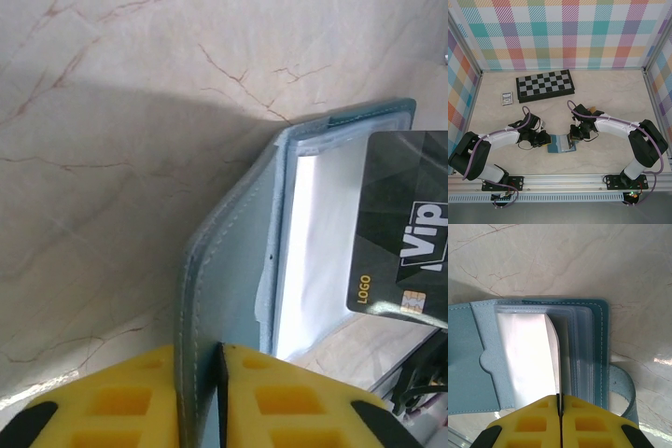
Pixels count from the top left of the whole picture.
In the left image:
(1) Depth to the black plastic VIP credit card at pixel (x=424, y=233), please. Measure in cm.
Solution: It's 15.4 centimetres away.
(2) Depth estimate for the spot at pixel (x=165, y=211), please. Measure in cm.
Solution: It's about 9.8 centimetres away.
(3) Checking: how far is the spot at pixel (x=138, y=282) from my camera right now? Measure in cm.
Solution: Depth: 10.1 centimetres.
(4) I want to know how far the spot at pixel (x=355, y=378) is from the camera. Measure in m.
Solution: Its depth is about 0.268 metres.
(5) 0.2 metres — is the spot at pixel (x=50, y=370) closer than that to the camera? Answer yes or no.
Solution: yes
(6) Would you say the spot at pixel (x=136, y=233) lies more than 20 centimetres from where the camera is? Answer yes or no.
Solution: no
